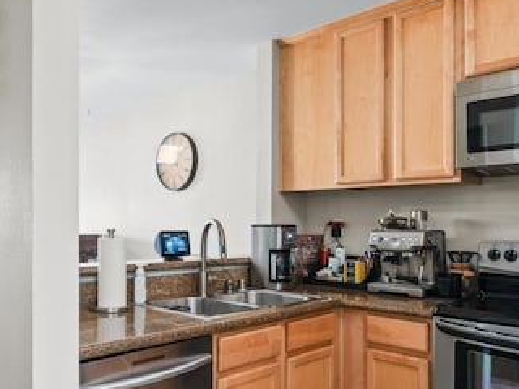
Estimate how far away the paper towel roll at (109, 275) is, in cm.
201.4
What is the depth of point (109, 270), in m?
2.015
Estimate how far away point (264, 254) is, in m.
2.771
